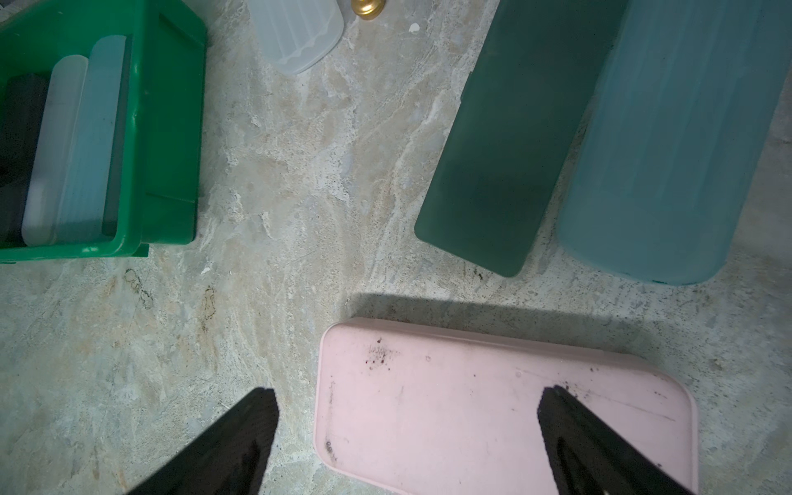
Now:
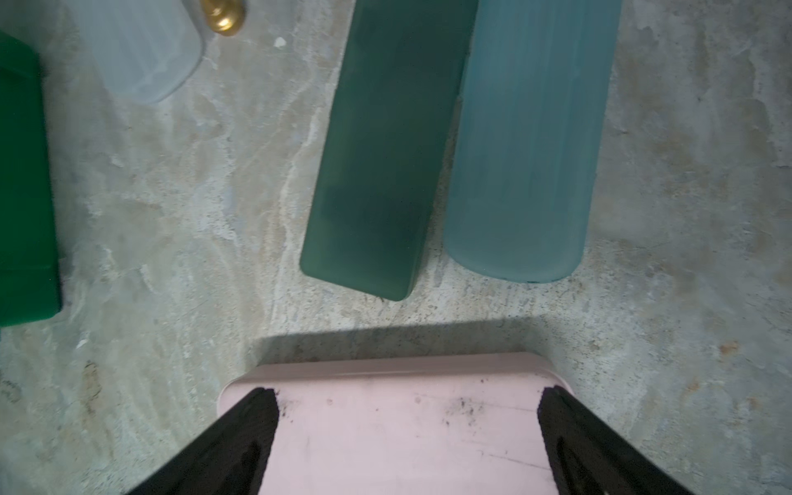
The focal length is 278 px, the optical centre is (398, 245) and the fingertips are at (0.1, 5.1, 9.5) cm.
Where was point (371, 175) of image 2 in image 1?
[495, 154]
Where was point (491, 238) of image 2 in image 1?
[615, 231]
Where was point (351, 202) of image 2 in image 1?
[471, 178]
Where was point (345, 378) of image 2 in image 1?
[445, 340]
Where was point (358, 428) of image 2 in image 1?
[452, 389]
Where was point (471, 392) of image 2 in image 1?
[578, 378]
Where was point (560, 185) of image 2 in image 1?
[705, 187]
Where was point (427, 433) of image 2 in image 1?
[524, 408]
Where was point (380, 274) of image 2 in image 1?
[492, 250]
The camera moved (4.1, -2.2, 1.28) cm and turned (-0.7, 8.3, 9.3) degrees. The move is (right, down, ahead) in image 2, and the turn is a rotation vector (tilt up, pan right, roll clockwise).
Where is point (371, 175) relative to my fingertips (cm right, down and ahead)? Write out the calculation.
In image 1: (495, 154)
Lens distortion: small
Without the rotation = (495, 154) rotated by (0.7, -8.3, -9.3) degrees = (437, 143)
Disparity in x = 437 − 371 = 66 px
Pixels from centre = 437 − 398 = 39 px
Depth = (focal length × move right − pixels from centre × move ahead) ÷ disparity = (278 × 4.1 − 39 × 1.28) ÷ 66 = (1139.8 − 49.92) ÷ 66 = 1089.88 ÷ 66 = 16.5 cm
Right of the camera ≈ -1.6 cm
Down from the camera ≈ -3.9 cm
From the fingertips = (right, down, depth) − fingertips = (-1.6, -3.9, 16.5) − (0.1, 5.1, 9.5) = (-1.7, -9.0, 7.0) cm
Is that point where the fingertips would close? no
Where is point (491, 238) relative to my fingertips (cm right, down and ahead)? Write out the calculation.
In image 1: (615, 231)
Lens distortion: small
Without the rotation = (615, 231) rotated by (0.7, -8.3, -9.3) degrees = (552, 200)
Disparity in x = 552 − 491 = 61 px
Pixels from centre = 552 − 398 = 154 px
Depth = (focal length × move right − pixels from centre × move ahead) ÷ disparity = (278 × 4.1 − 154 × 1.28) ÷ 61 = (1139.8 − 197.12) ÷ 61 = 942.68 ÷ 61 = 15.5 cm
Right of the camera = (x − centre x) × depth ÷ focal length = (491 − 398) × 15.5 ÷ 278 = 5.2 cm
Down from the camera = (y − centre y) × depth ÷ focal length = (238 − 245) × 15.5 ÷ 278 = -0.4 cm
From the fingertips = (right, down, depth) − fingertips = (5.2, -0.4, 15.5) − (0.1, 5.1, 9.5) = (5.1, -5.5, 6.0) cm
Is that point where the fingertips would close? no
